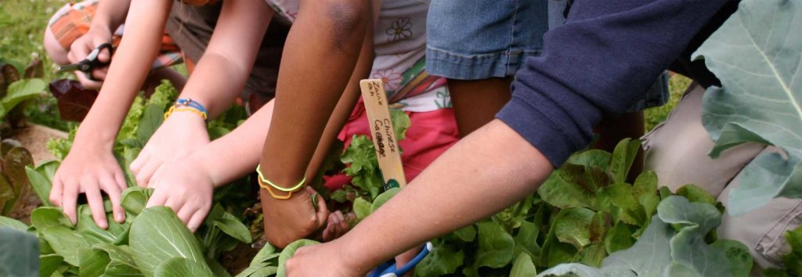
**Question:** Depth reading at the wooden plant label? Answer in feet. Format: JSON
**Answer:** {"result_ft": 4.7}

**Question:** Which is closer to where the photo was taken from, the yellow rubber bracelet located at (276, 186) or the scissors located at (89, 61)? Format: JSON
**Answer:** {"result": "yellow rubber bracelet"}

